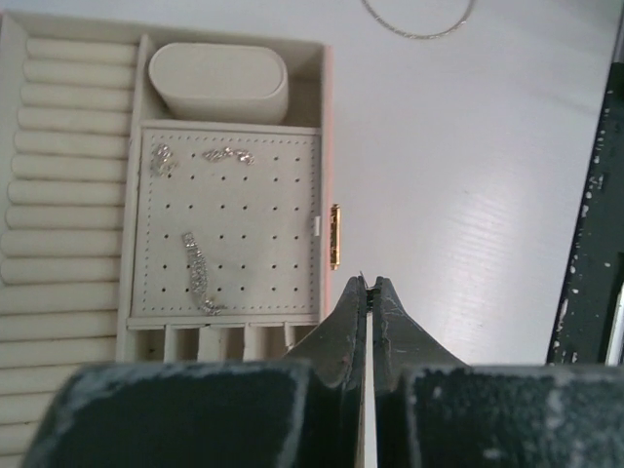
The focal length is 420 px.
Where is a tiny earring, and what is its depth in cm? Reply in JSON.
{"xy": [162, 165], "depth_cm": 22.4}
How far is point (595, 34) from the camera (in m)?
0.39
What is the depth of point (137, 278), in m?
0.22
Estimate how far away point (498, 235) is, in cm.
34.0
